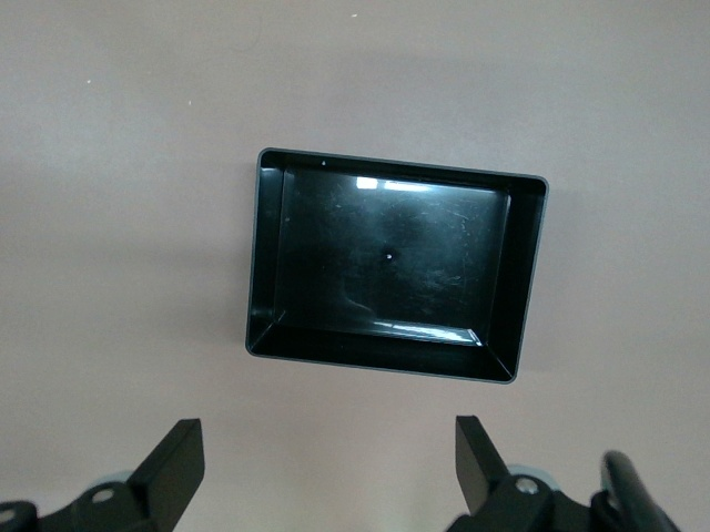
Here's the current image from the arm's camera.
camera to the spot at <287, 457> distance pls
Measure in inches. Looks like 24.5in.
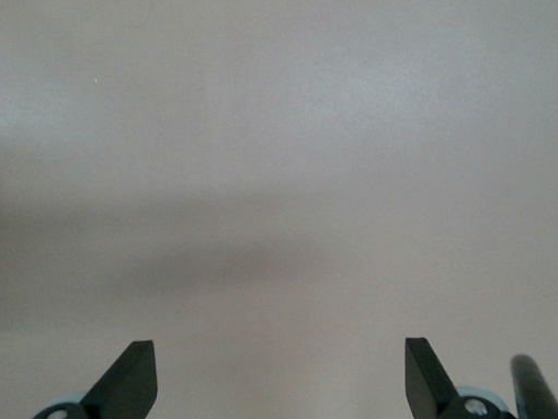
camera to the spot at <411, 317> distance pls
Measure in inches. Looks like 24.8in.
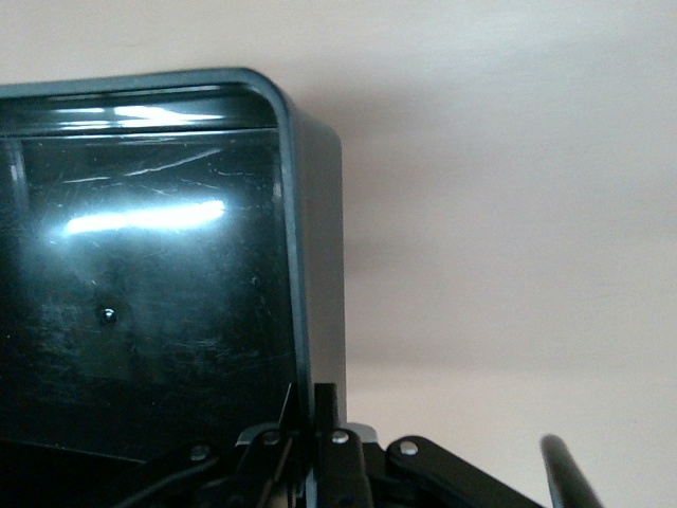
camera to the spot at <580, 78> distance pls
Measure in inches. Looks like 10.4in.
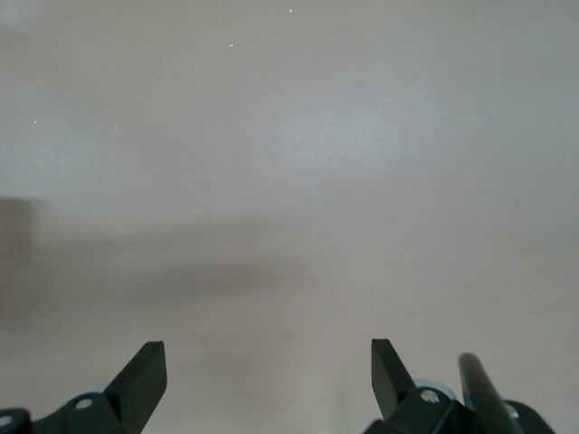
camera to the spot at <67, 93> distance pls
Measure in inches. Looks like 23.2in.
